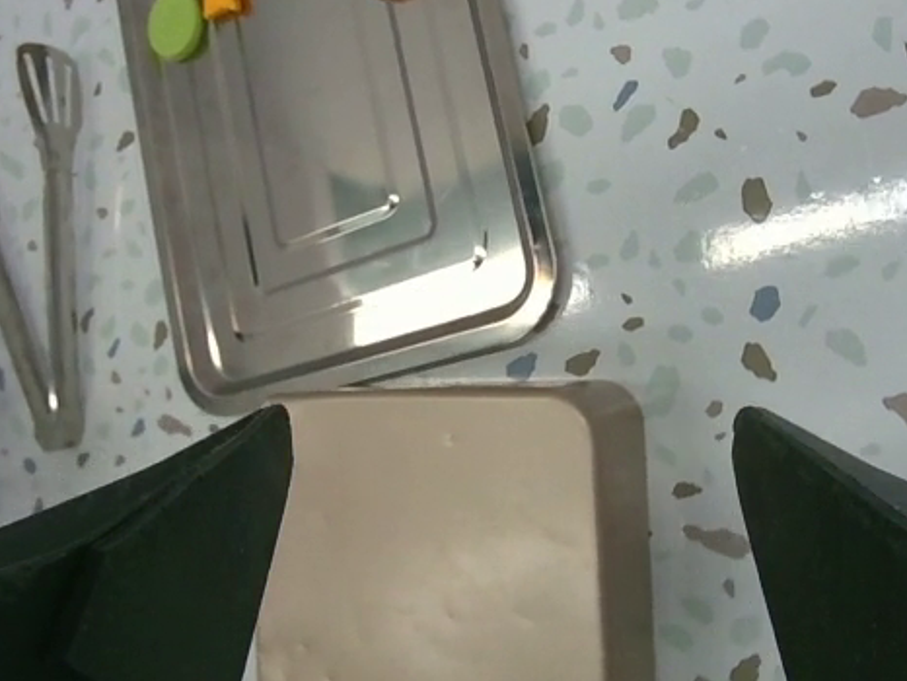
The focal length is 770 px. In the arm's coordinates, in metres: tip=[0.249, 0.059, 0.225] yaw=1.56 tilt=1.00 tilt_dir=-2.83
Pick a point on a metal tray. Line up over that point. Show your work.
Metal tray: at (349, 215)
Spot straight below the gripper: (728, 397)
Error right in the image ≈ -0.206 m
Error up in the image ≈ 0.100 m
Image right, in the arm's axes = (cos(yaw), sin(yaw)) = (cos(1.56), sin(1.56)) = (0.011, 1.000)
Image up, in the arm's axes = (-sin(yaw), cos(yaw)) = (-1.000, 0.011)
Move = error right · image right + error up · image up = -0.206 · (0.011, 1.000) + 0.100 · (-1.000, 0.011) = (-0.102, -0.205) m
Target = tip + move = (0.249, 0.059) + (-0.102, -0.205) = (0.147, -0.146) m
Distance to move = √((-0.102)² + (-0.205)²) = 0.229 m
Already lined up (within 0.02 m)? 0.229 ≥ 0.02, so no
